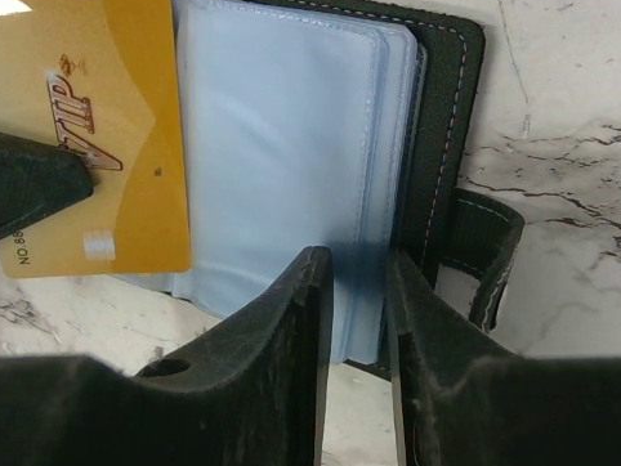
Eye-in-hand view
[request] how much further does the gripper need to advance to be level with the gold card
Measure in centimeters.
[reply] 3.8
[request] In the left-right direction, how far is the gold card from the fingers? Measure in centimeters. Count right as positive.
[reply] -7.7
